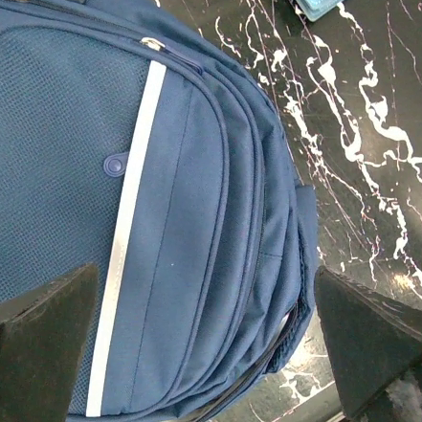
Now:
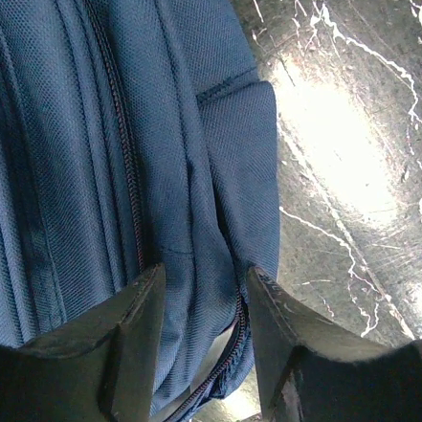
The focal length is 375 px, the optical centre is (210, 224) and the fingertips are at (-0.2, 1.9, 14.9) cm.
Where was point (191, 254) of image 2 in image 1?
[281, 256]
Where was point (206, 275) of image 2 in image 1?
[286, 268]
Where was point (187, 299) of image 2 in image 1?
[273, 286]
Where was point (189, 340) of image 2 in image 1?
[269, 317]
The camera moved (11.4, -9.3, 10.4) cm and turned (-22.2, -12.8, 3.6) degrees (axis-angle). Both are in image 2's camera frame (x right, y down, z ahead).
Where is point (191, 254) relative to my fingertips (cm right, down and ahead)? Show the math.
In image 1: (281, 256)
Lens distortion: small
Without the rotation = (281, 256) rotated by (22.2, 12.8, -3.6) degrees = (377, 95)
Disparity in x = 377 - 191 = 186 px
Pixels from centre = 377 - 210 = 167 px
Depth = (focal length × move right - pixels from centre × move ahead) / disparity = (375 × 11.4 - 167 × 10.4) / 186 = (4275 - 1736.8) / 186 = 2538.2 / 186 = 13.6 cm
Right of the camera = (x - centre x) × depth / focal length = (191 - 210) × 13.6 / 375 = -0.7 cm
Down from the camera = (y - centre y) × depth / focal length = (254 - 224) × 13.6 / 375 = 1.1 cm
Offset = (right, down, depth) - fingertips = (-0.7, 1.1, 13.6) - (-0.2, 1.9, 14.9) = (-0.5, -0.8, -1.3) cm
Between the fingers? maybe
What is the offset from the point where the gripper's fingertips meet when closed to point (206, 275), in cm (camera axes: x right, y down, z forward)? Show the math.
In image 1: (286, 268)
Lens distortion: small
Without the rotation = (286, 268) rotated by (22.2, 12.8, -3.6) degrees = (382, 109)
Disparity in x = 382 - 206 = 176 px
Pixels from centre = 382 - 210 = 172 px
Depth = (focal length × move right - pixels from centre × move ahead) / disparity = (375 × 11.4 - 172 × 10.4) / 176 = (4275 - 1788.8) / 176 = 2486.2 / 176 = 14.1 cm
Right of the camera = (x - centre x) × depth / focal length = (206 - 210) × 14.1 / 375 = -0.2 cm
Down from the camera = (y - centre y) × depth / focal length = (275 - 224) × 14.1 / 375 = 1.9 cm
Offset = (right, down, depth) - fingertips = (-0.2, 1.9, 14.1) - (-0.2, 1.9, 14.9) = (0.0, 0.0, -0.8) cm
Between the fingers? yes
